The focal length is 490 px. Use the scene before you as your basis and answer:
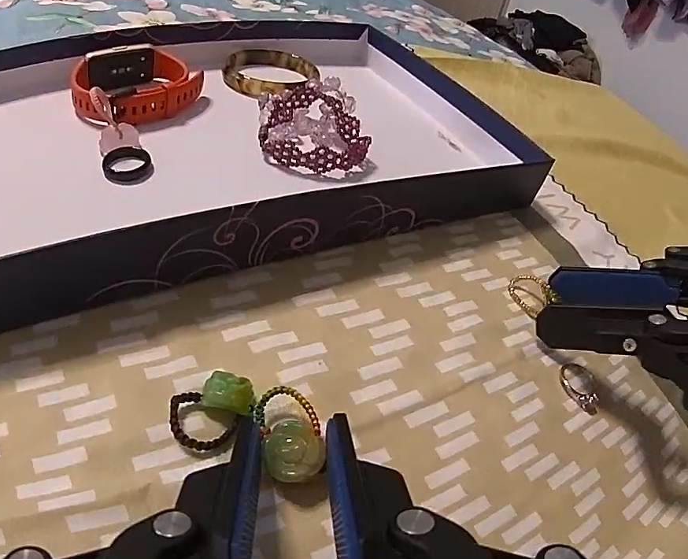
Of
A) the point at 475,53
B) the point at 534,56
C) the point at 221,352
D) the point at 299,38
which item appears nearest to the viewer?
the point at 221,352

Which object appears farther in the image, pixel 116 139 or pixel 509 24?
pixel 509 24

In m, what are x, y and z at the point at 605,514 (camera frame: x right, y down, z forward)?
(0.095, 0.080, 0.138)

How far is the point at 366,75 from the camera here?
1.090 ft

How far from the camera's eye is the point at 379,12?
84.1 centimetres

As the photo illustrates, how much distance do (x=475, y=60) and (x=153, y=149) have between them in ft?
1.043

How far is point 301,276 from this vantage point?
0.589 ft

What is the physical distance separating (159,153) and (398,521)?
19.1cm

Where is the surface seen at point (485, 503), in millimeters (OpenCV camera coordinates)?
(45, 68, 133)

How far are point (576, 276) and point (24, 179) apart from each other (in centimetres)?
24.7

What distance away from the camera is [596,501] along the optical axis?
0.142 m

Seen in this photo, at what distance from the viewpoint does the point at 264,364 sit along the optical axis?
0.149 metres

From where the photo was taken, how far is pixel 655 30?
1.266 meters

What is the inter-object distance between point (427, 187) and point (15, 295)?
0.157 meters

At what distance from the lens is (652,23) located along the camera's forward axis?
4.152ft

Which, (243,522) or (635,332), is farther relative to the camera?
(635,332)

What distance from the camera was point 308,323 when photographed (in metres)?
0.165

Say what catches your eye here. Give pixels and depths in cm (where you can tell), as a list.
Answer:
- dark tray [205, 265]: 16.0 cm
- bangle [271, 72]
- green jade bead ring [291, 451]
- silver ring [578, 387]
- purple bead bracelet [312, 138]
- orange watch [135, 86]
